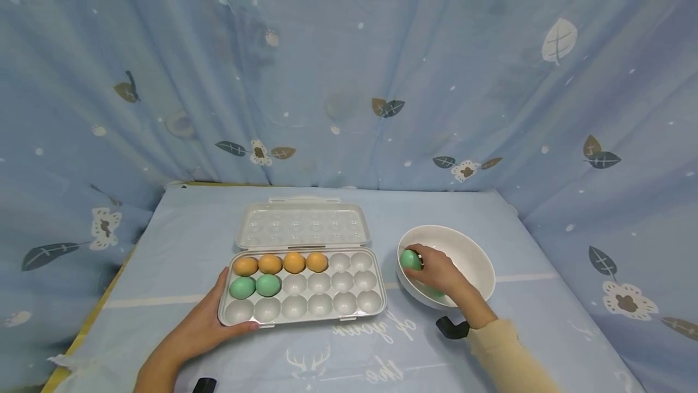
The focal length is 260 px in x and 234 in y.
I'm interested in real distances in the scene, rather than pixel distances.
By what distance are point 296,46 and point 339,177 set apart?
0.381 metres

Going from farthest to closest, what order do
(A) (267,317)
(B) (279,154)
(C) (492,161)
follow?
(C) (492,161)
(B) (279,154)
(A) (267,317)

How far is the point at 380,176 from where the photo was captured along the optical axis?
76.8 centimetres

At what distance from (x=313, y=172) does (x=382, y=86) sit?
0.311 metres

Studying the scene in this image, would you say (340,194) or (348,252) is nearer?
(348,252)

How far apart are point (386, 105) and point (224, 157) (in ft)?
1.413

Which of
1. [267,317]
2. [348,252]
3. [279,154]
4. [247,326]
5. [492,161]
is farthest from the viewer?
[492,161]

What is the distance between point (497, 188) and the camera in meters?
0.860

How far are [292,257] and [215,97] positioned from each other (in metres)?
0.395

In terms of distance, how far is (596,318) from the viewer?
56.7cm

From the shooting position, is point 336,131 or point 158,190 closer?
point 336,131

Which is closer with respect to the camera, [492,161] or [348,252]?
[348,252]

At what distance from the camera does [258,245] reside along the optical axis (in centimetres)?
56.7

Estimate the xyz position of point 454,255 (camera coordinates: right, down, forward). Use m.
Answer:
(0.236, 0.148, 0.590)

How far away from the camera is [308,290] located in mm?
509

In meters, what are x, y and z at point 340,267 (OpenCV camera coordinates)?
(-0.025, 0.169, 0.558)

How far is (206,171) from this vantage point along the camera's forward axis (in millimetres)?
705

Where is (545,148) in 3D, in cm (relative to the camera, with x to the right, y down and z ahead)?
(52.7, -14.6, 70.0)

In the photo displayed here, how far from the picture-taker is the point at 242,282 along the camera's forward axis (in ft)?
1.566

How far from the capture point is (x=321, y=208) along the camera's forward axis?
0.692 meters

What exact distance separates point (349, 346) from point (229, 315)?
0.224m

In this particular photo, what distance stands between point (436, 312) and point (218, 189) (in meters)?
0.635

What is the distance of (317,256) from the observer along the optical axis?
55.0 cm
